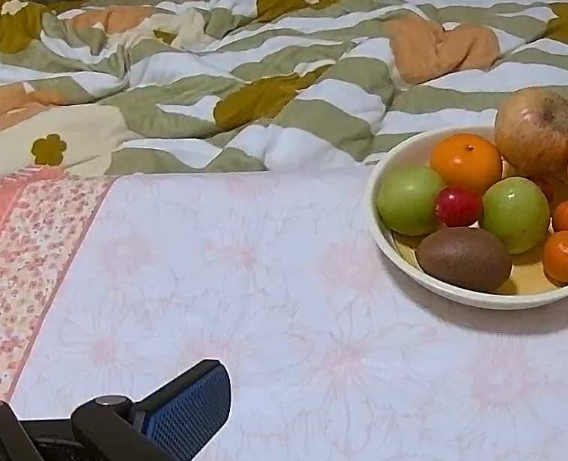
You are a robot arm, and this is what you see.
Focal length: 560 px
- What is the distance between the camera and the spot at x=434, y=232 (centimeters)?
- About 39.9 cm from the camera.
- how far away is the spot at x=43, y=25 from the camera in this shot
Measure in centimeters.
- Roughly 113.7 cm.
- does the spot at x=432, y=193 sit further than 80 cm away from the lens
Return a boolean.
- False
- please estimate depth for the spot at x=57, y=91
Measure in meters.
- Depth: 1.053 m.
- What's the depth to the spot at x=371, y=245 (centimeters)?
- Approximately 42.8 cm.
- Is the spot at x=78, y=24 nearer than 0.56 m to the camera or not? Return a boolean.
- False
